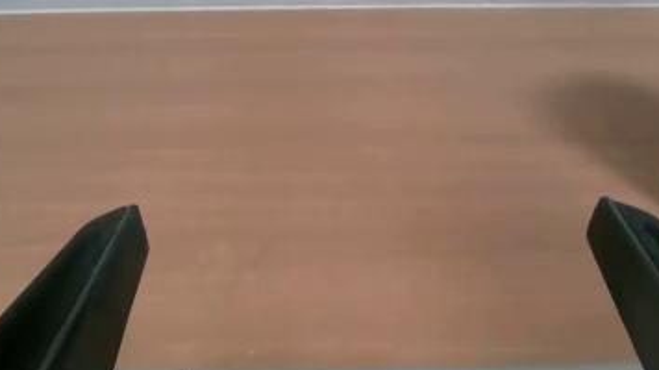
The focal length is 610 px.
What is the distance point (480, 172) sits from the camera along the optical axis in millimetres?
519

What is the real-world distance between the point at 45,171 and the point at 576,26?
2.164ft

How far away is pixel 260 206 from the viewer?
47.4 centimetres

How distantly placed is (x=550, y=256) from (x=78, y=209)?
1.155ft

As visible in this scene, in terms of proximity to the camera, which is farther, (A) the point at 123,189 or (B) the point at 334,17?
(B) the point at 334,17

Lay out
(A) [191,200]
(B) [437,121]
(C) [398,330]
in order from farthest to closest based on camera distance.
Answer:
1. (B) [437,121]
2. (A) [191,200]
3. (C) [398,330]

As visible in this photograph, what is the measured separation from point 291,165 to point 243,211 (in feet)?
0.246

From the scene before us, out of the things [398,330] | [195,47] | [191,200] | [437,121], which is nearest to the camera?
[398,330]

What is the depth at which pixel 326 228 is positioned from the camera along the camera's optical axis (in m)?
0.452

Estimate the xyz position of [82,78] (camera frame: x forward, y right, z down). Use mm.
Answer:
(654, -261, -111)

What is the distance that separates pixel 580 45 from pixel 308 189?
0.452 m

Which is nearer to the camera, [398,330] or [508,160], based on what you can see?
[398,330]

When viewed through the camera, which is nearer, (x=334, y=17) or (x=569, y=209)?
(x=569, y=209)

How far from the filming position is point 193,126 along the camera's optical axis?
575mm

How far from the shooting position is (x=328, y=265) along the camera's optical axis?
0.419 metres

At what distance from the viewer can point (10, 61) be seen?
0.687 m

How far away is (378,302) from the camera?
15.38 inches

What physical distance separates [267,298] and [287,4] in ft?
1.781

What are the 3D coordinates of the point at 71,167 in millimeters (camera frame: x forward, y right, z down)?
(515, -218, -14)

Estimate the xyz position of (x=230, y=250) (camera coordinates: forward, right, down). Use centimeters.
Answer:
(42.9, -7.1, 4.7)

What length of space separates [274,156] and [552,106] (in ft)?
0.952

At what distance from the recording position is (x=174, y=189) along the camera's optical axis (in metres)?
0.489

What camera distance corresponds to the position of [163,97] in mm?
621
